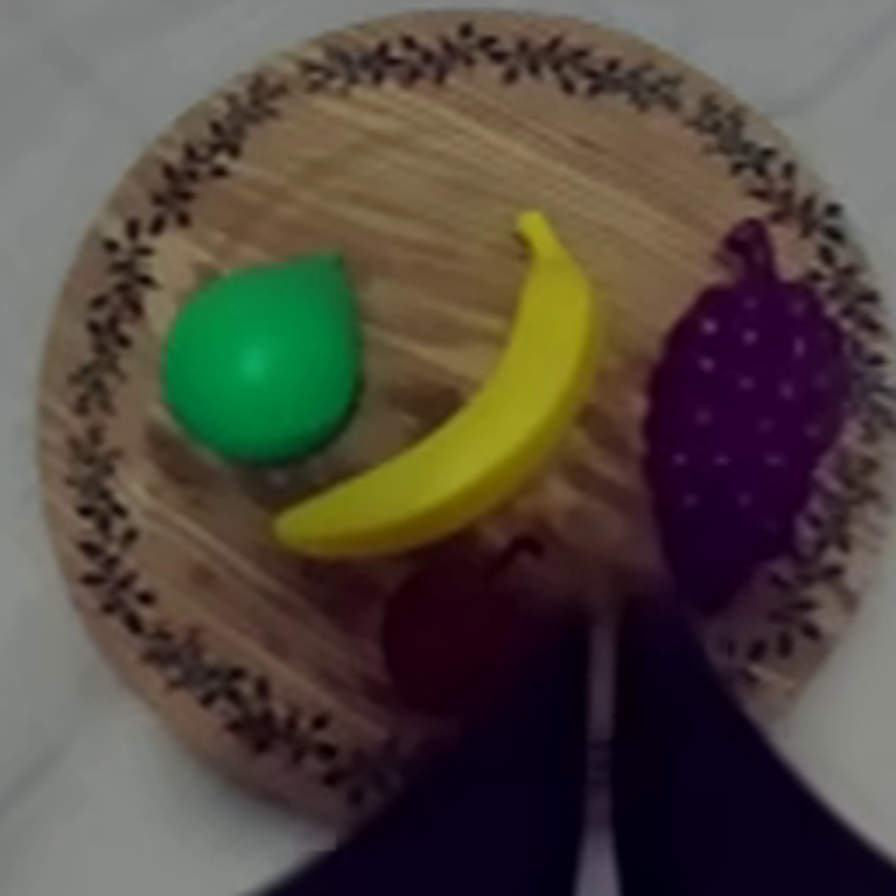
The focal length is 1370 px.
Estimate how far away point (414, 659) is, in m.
0.414
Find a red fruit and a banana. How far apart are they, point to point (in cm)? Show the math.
Red fruit: at (467, 624), depth ≈ 41.6 cm
Banana: at (516, 432), depth ≈ 43.8 cm
Difference in the image plane ≈ 6.1 cm
Depth difference = 43.8 - 41.6 = 2.2 cm
Straight-line distance = √(difference in the image plane² + depth difference²) = √(6.1² + 2.2²) = 6.5 cm
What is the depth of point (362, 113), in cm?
49.9
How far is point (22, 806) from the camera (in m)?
0.416
